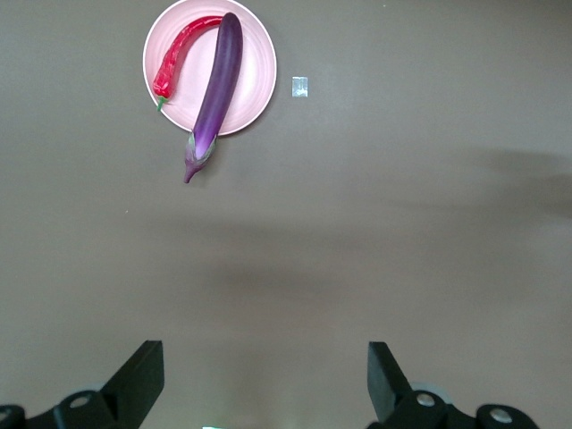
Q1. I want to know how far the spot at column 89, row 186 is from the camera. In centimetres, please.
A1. Somewhere near 56.6cm.

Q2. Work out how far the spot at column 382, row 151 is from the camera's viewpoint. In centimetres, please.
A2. Its depth is about 56.4cm.

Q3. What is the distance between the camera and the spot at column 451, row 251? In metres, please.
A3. It's about 0.598m away.

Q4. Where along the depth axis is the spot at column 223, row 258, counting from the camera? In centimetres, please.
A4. Roughly 59.3cm from the viewpoint.

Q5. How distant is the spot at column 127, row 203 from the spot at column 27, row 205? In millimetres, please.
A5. About 167mm.

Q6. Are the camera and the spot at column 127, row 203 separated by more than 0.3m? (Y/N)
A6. Y.

